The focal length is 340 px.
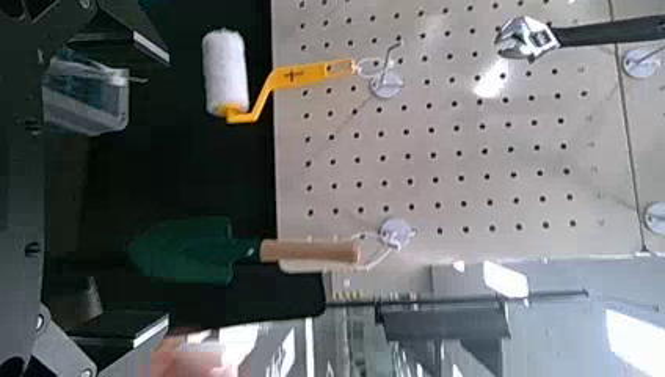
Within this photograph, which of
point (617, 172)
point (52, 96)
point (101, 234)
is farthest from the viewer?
point (101, 234)

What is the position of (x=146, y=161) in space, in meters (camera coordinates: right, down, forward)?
(-0.242, -0.039, 0.435)

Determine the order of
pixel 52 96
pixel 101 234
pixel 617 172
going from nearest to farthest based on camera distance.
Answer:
pixel 52 96
pixel 617 172
pixel 101 234

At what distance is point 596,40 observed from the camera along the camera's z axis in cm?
29.9

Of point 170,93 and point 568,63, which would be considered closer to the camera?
point 568,63

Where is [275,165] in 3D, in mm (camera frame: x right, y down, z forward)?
(-73, -31, 421)

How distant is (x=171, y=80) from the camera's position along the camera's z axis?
17.57 inches

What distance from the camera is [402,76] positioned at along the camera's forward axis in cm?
40.1

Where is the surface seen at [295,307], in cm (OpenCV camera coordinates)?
(-4.8, 14.4, 41.9)

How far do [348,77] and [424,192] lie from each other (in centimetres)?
16.3

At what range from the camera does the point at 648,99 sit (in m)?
0.373

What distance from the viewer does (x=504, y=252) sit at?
1.221 ft

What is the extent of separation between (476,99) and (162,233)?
1.186ft

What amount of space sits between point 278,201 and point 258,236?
5.2 centimetres

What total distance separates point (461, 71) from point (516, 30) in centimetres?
9.1

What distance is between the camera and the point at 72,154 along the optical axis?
1.395 ft

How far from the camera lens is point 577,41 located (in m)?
0.301

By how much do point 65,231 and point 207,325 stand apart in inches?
8.26

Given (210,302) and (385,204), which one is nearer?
(385,204)

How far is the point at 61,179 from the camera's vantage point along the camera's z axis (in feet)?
1.353

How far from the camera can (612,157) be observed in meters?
0.371

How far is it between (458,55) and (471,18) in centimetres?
4.9

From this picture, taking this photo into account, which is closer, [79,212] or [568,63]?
[568,63]
